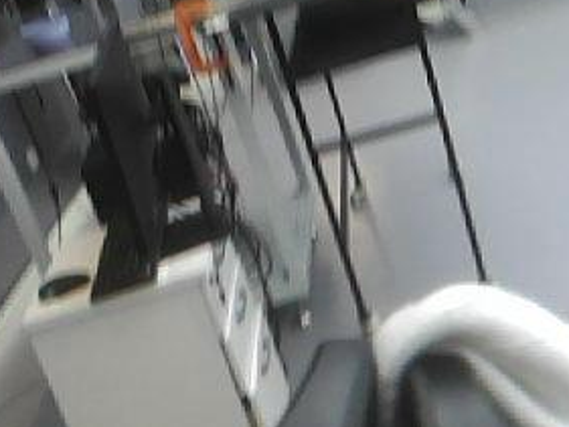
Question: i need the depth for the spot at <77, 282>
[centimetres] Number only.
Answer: 236

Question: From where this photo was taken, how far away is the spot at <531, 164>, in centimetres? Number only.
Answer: 372

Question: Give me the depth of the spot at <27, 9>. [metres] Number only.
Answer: 3.03

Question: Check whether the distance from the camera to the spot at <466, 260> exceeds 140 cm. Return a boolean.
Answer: true

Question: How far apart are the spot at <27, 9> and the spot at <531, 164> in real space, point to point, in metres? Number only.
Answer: 1.87

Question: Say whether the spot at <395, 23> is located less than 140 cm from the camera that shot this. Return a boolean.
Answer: false

